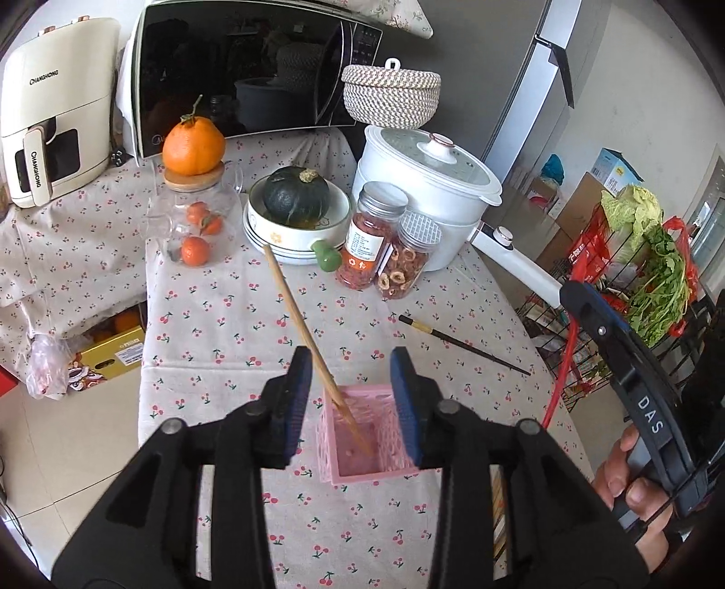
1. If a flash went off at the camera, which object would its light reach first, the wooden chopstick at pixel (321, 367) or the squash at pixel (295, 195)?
The wooden chopstick.
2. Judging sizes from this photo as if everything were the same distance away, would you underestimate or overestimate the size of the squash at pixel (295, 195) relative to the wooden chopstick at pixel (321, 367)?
Underestimate.
